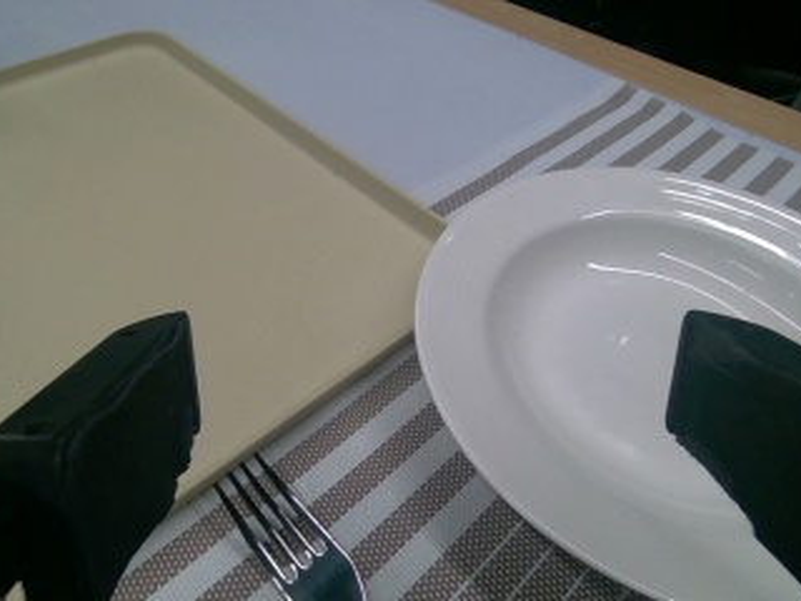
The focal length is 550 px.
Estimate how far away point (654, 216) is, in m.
0.266
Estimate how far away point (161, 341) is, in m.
0.080
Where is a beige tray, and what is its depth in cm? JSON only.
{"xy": [88, 194], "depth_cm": 31.7}
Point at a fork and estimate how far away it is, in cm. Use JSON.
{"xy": [311, 569], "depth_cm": 18.6}
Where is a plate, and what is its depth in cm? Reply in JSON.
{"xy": [571, 266], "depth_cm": 26.5}
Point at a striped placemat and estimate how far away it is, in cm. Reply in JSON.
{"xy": [439, 542], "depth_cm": 19.4}
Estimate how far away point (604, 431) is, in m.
0.217
